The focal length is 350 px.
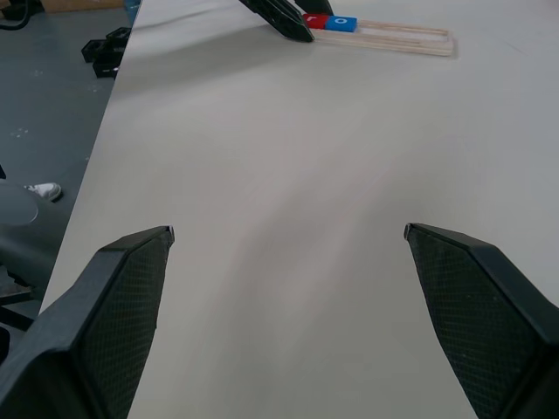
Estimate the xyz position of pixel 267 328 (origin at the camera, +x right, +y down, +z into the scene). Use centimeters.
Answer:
(-0.3, 5.0, 14.4)

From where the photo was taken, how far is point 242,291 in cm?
15.7

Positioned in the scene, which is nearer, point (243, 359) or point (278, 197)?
point (243, 359)

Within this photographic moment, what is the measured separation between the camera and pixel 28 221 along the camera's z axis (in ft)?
1.36

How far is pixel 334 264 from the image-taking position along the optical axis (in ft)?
0.54

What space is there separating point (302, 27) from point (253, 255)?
28.1 cm

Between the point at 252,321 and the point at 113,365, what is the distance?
88 millimetres

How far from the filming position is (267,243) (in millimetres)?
176

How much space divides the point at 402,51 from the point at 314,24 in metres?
0.10

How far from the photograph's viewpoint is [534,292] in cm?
6.2

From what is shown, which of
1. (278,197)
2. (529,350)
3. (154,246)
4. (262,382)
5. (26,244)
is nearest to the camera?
(529,350)

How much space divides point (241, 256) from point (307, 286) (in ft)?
0.12

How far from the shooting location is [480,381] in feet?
0.22

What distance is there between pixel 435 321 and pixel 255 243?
10.5cm

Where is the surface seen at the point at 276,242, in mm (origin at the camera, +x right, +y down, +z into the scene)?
(1, 17, 176)

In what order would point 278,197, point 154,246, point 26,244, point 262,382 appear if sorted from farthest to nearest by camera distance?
1. point 26,244
2. point 278,197
3. point 262,382
4. point 154,246

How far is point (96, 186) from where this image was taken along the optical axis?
217mm

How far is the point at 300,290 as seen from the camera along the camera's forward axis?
0.511 feet

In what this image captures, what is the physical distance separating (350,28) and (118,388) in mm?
396

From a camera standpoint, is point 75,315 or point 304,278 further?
point 304,278

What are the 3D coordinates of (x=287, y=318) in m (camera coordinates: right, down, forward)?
(0.005, 0.047, 0.147)

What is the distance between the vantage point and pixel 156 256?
85 millimetres

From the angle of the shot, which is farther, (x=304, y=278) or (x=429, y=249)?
(x=304, y=278)
